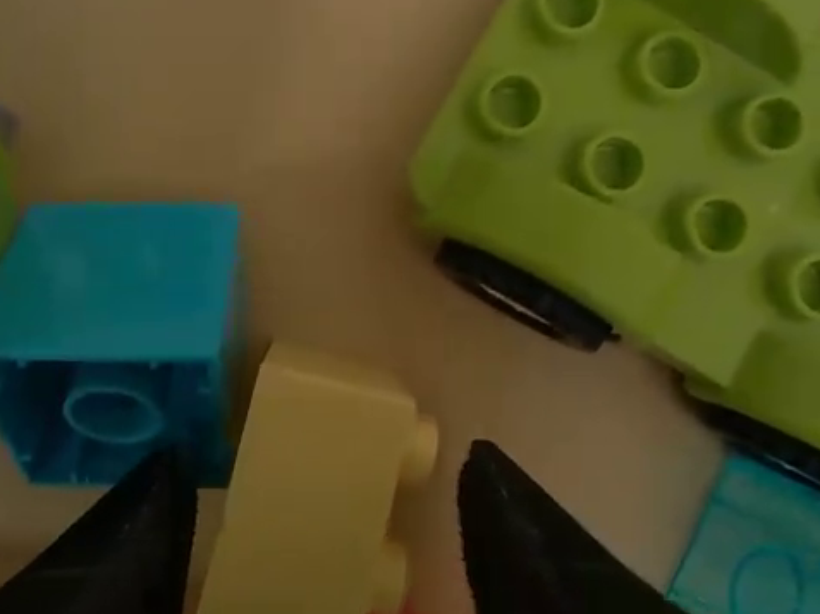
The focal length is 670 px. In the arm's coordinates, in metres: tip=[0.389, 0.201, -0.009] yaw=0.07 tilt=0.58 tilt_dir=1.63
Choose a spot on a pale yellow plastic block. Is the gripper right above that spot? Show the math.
Pale yellow plastic block: pixel (308, 497)
Spot straight below the gripper: (324, 479)
Gap right in the picture ≈ -0.002 m
Gap up in the picture ≈ 0.001 m
Picture right, in the arm's axes = (cos(yaw), sin(yaw)) = (cos(0.07), sin(0.07)) = (0.998, 0.070)
Picture up, in the arm's axes = (-sin(yaw), cos(yaw)) = (-0.070, 0.998)
Move = gap right · picture right + gap up · picture up = -0.002 · (0.998, 0.070) + 0.001 · (-0.070, 0.998) = (-0.002, 0.001) m
Goal = tip + move = (0.389, 0.201) + (-0.002, 0.001) = (0.387, 0.202) m
Distance to move = √((-0.002)² + 0.001²) = 0.002 m
Lined up (within 0.02 m)? 0.002 < 0.02, so yes
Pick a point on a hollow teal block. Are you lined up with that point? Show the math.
Hollow teal block: pixel (114, 272)
Spot straight below the gripper: (324, 479)
Gap right in the picture ≈ -0.029 m
Gap up in the picture ≈ 0.029 m
Picture right, in the arm's axes = (cos(yaw), sin(yaw)) = (cos(0.07), sin(0.07)) = (0.998, 0.070)
Picture up, in the arm's axes = (-sin(yaw), cos(yaw)) = (-0.070, 0.998)
Move = gap right · picture right + gap up · picture up = -0.029 · (0.998, 0.070) + 0.029 · (-0.070, 0.998) = (-0.031, 0.027) m
Goal = tip + move = (0.389, 0.201) + (-0.031, 0.027) = (0.358, 0.228) m
Distance to move = √((-0.031)² + 0.027²) = 0.041 m
Lined up (within 0.02 m)? 0.041 ≥ 0.02, so no
